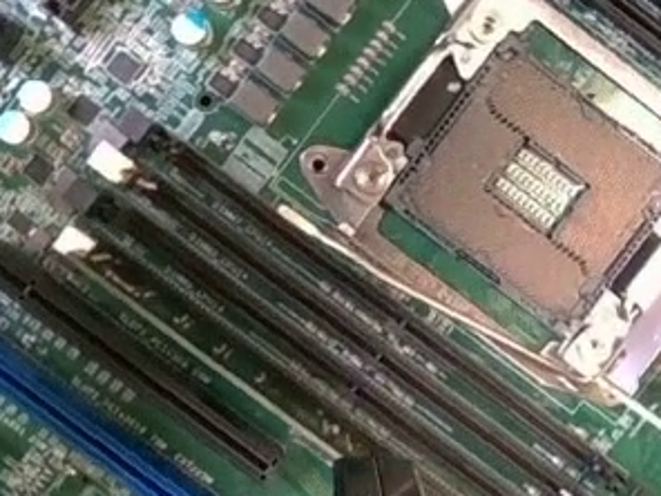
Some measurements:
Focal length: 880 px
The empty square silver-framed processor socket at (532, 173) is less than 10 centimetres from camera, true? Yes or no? No.
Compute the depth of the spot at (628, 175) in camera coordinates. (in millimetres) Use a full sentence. The spot at (628, 175) sits 222 millimetres from the camera.
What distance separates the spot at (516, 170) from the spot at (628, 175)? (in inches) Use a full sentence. Measured in 3D, the distance from the spot at (516, 170) to the spot at (628, 175) is 1.1 inches.
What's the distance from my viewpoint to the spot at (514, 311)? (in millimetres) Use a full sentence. From the viewpoint of this photo, the spot at (514, 311) is 224 millimetres away.
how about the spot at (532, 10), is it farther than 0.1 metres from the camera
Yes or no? Yes.
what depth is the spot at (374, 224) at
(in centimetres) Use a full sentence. The depth of the spot at (374, 224) is 22.2 centimetres.
